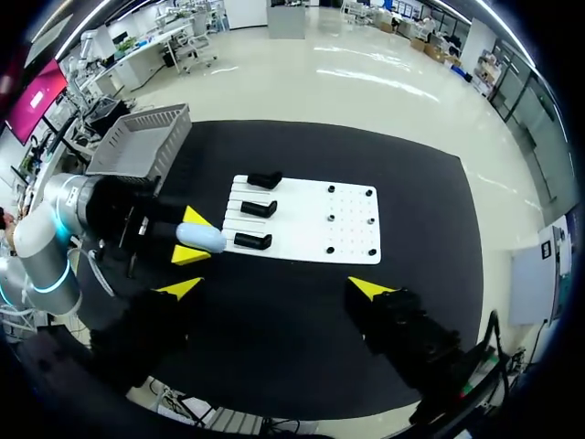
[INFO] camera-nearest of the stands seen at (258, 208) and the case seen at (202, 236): The case.
